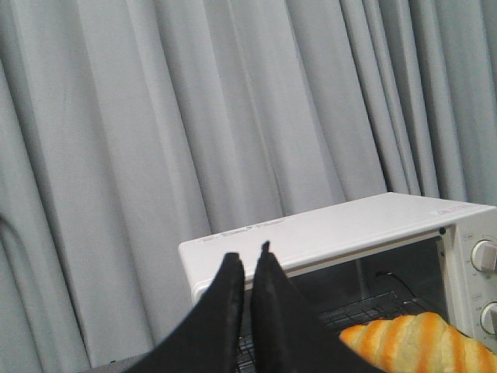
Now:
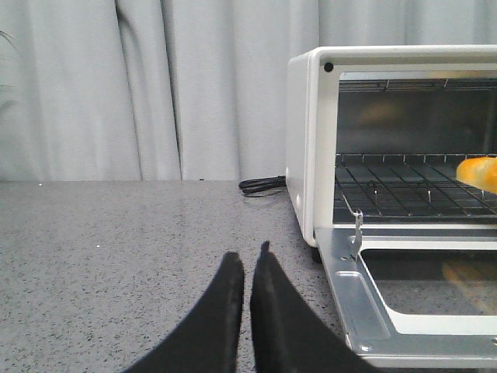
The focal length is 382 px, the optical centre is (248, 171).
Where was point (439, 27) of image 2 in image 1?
[299, 171]
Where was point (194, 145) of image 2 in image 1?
[98, 328]
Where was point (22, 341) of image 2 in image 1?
out of view
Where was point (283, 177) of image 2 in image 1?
hidden
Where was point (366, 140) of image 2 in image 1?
hidden
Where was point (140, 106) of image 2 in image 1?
[32, 303]
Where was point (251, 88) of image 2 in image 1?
[149, 254]
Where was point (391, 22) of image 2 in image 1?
[260, 173]
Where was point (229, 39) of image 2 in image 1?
[118, 216]
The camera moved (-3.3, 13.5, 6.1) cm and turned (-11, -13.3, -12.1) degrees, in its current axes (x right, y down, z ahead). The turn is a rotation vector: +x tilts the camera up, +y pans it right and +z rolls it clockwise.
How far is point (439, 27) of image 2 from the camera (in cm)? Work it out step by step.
In image 1: (299, 171)
Lens distortion: small
With the camera's turn undone = (299, 171) rotated by (11, 13.3, 12.1) degrees = (402, 116)
Parallax in y = 116 - 27 = 89 px
Pixels from centre = 116 - 171 = -55 px
Depth = (focal length * move down - pixels from centre * move ahead) / parallax = (382 * 13.5 - (-55) * 6.1) / 89 = (5157 - (-335.5)) / 89 = 5492.5 / 89 = 61.7 cm
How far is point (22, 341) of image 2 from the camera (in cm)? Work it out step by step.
In image 1: out of view, so can't triangulate
Estimated depth ≈ 27.9 cm
